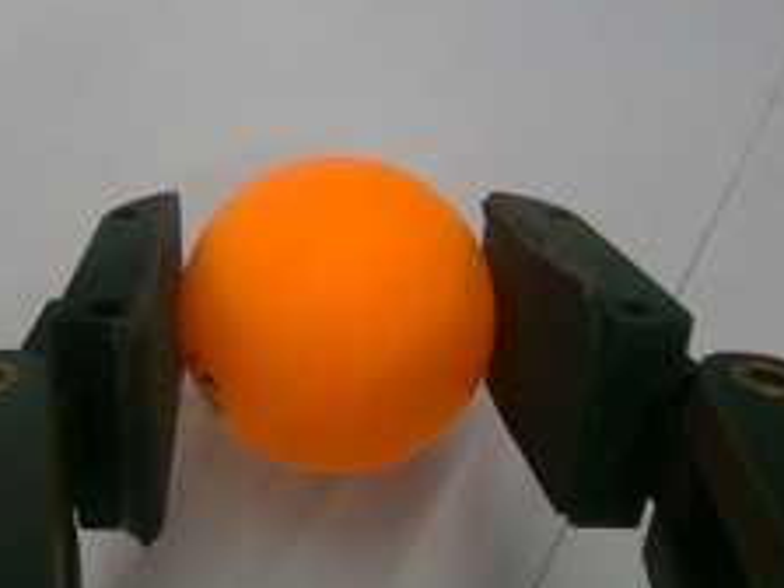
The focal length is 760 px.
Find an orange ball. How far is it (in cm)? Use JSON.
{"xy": [337, 316], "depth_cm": 7.5}
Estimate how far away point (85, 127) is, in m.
0.14
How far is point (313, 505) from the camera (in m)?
0.11
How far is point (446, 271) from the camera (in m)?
0.08
